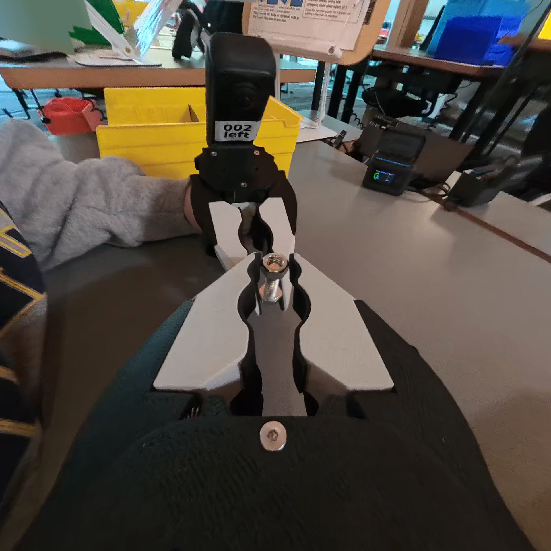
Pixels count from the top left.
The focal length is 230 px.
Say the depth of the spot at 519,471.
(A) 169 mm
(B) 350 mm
A
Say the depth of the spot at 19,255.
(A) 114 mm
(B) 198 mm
B
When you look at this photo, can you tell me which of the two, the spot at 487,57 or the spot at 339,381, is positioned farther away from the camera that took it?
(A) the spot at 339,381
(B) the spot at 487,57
B
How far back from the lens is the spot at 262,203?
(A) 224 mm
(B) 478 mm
A
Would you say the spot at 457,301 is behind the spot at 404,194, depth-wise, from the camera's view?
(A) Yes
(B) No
B
